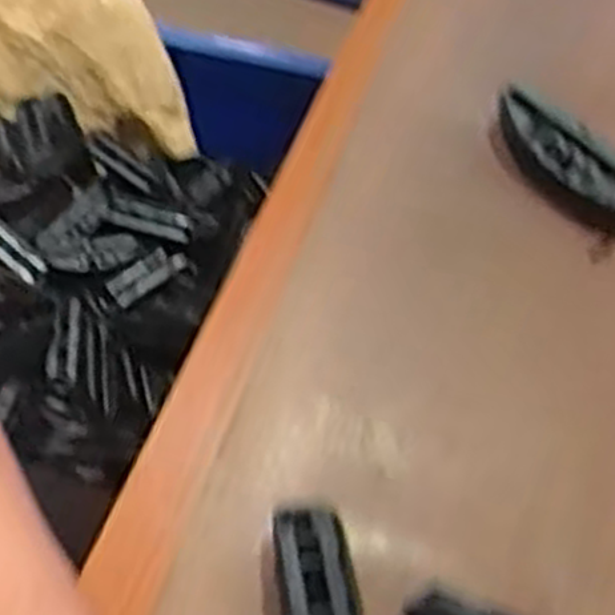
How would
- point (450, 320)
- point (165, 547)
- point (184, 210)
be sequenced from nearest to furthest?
point (165, 547)
point (450, 320)
point (184, 210)

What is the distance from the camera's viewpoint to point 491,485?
35.4 cm

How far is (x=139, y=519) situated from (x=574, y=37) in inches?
10.15

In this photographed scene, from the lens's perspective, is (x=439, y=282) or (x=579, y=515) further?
(x=439, y=282)

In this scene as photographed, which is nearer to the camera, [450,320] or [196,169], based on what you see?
[450,320]

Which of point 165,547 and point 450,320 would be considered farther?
point 450,320

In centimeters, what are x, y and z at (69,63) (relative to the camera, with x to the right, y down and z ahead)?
(-18.5, -19.0, 80.7)

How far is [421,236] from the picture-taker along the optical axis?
15.75 inches

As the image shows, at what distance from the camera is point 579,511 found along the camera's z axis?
0.349m

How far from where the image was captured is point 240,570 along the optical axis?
13.53 inches

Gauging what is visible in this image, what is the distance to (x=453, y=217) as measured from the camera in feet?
1.321

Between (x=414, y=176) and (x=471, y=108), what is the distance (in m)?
0.036

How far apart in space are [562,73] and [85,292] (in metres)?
0.432

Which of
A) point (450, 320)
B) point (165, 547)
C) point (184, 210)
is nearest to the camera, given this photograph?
point (165, 547)

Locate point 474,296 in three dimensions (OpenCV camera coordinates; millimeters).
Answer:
(61, -4, 389)

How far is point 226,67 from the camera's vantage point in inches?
31.76

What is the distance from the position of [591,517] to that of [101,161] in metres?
0.542

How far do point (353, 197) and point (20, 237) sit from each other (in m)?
0.418

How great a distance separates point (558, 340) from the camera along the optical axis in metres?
0.379

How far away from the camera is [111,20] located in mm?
799

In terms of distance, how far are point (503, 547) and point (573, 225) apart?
0.127 meters

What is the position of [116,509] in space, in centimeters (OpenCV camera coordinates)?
(-6.3, 6.6, 34.0)

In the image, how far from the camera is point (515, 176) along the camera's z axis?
0.406 metres
